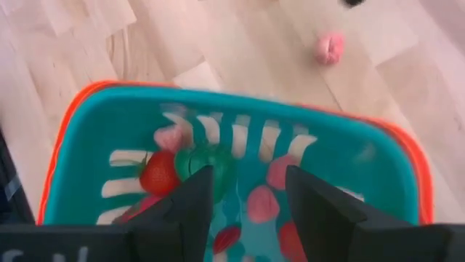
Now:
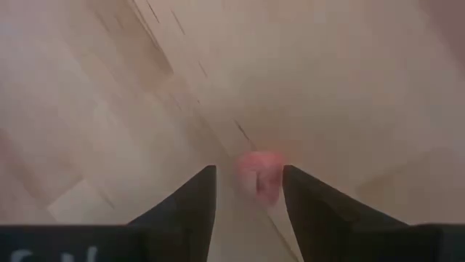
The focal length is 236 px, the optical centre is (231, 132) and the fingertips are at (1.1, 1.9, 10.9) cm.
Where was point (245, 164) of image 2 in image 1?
[323, 37]
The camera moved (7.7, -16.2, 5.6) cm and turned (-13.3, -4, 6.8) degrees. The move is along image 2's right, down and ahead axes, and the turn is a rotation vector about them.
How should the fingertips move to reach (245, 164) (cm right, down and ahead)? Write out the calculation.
In image 1: (323, 37)
Lens distortion: small
Without the rotation = (323, 37) rotated by (13.3, 4, -6.8) degrees = (340, -53)
Disparity in y = -53 - 164 = -217 px
Pixels from centre = -53 - 132 = -185 px
Depth = (focal length × move down - pixels from centre × move ahead) / disparity = (236 × (-16.2) - (-185) × 5.6) / (-217) = (-3823.2 - (-1036)) / (-217) = -2787.2 / (-217) = 12.8 cm
Right of the camera = (x - centre x) × depth / focal length = (245 - 231) × 12.8 / 236 = 0.8 cm
Down from the camera = (y - centre y) × depth / focal length = (164 - 132) × 12.8 / 236 = 1.7 cm
From the fingertips = (right, down, depth) - fingertips = (0.8, 1.7, 12.8) - (1.1, 1.9, 10.9) = (-0.3, -0.2, 1.9) cm
Between the fingers? no
